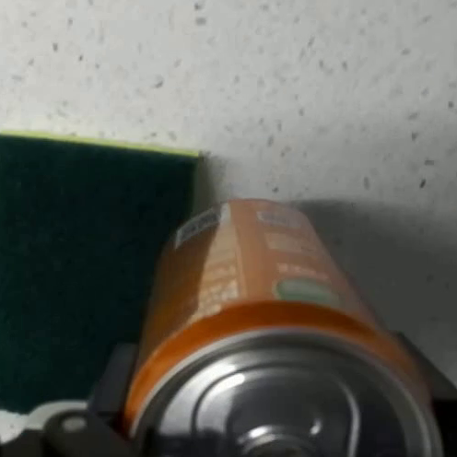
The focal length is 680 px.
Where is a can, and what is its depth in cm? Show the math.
Pixel: (277, 401)
Endpoints: (138, 361), (413, 361)
Size in the image = 413 − 138 = 275 px
Real size ≈ 5.1 cm
Depth = focal length × real size / size in the image = 680 × 5.1 / 275 = 12.6 cm
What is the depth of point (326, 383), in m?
0.121
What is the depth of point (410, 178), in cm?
22.0
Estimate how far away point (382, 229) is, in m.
0.227
